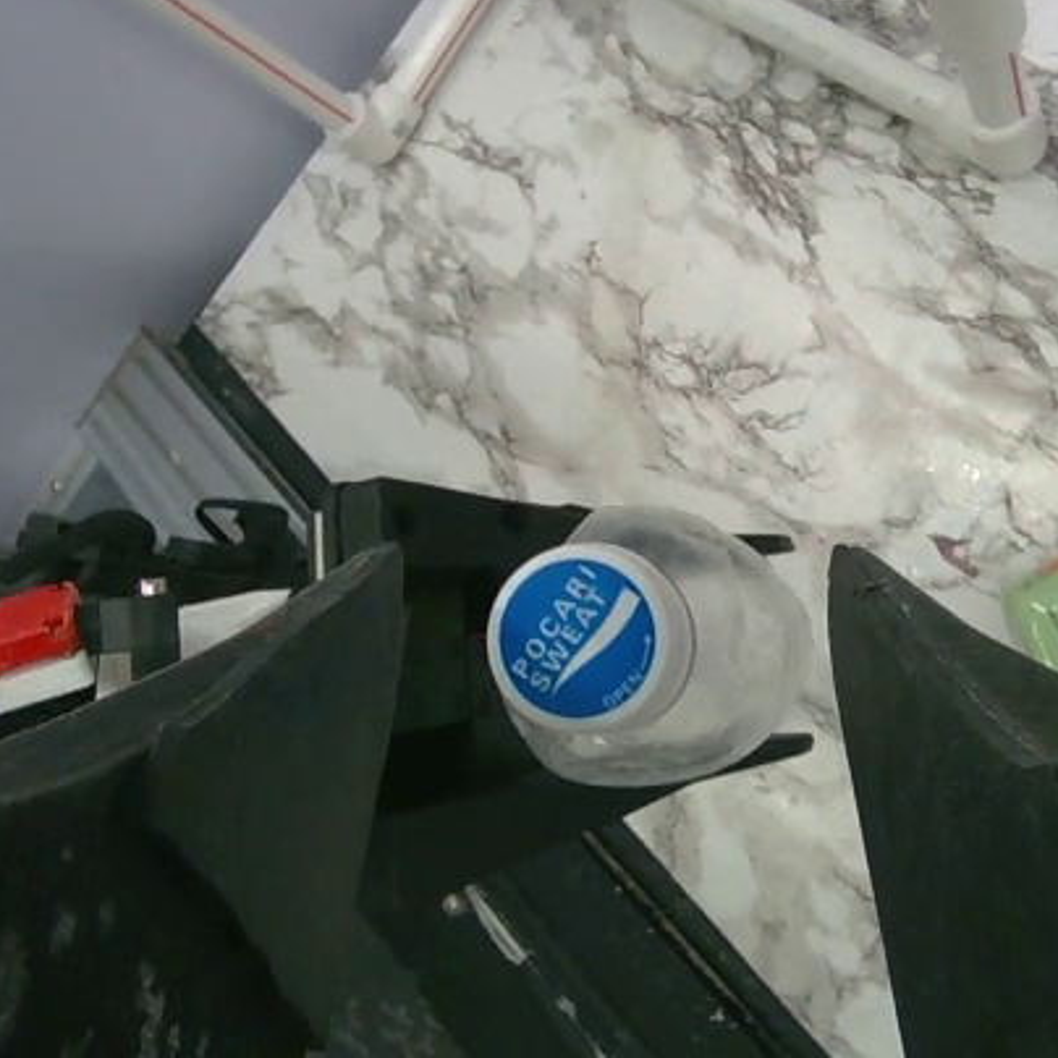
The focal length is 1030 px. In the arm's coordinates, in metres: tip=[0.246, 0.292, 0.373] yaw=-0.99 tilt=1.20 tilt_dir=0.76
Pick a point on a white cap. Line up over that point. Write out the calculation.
White cap: pixel (587, 627)
Where the gripper would land: (642, 580)
Gap right in the image: about -0.009 m
Gap up in the image: about -0.007 m
Image right, in the arm's axes = (cos(yaw), sin(yaw)) = (cos(-0.99), sin(-0.99)) = (0.549, -0.836)
Image up, in the arm's axes = (-sin(yaw), cos(yaw)) = (0.836, 0.549)
Move = gap right * image right + gap up * image up = -0.009 * (0.549, -0.836) + (-0.007) * (0.836, 0.549) = (-0.011, 0.004) m
New position = tip + move = (0.246, 0.292) + (-0.011, 0.004) = (0.235, 0.296) m
Length of the move = sqrt((-0.011)^2 + 0.004^2) = 0.012 m
Lined up already (within 0.02 m)? 0.012 < 0.02, so yes
